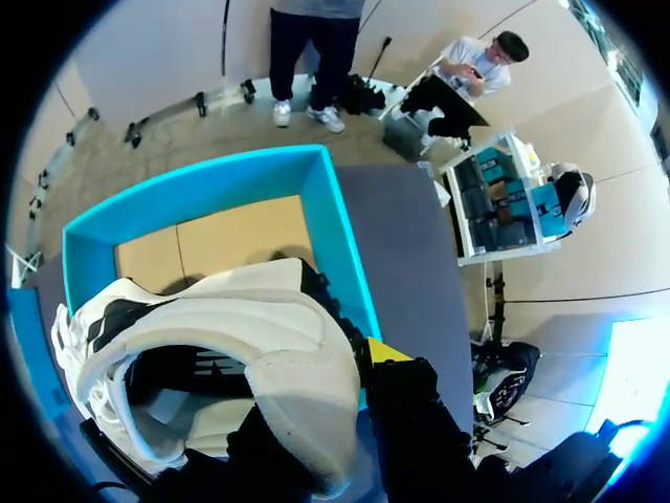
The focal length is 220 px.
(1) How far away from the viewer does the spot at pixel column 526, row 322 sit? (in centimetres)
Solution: The camera is 136.5 cm from the spot at pixel column 526, row 322.
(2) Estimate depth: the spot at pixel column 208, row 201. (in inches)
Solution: The camera is 9.8 in from the spot at pixel column 208, row 201.
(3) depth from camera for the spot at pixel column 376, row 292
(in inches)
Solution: That's 15.2 in.
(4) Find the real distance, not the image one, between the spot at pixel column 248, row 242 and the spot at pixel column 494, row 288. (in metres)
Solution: Roughly 2.087 m.
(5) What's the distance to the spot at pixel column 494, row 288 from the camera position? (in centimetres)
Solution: I'd say 172.6 cm.
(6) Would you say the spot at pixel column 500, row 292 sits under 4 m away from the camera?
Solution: yep
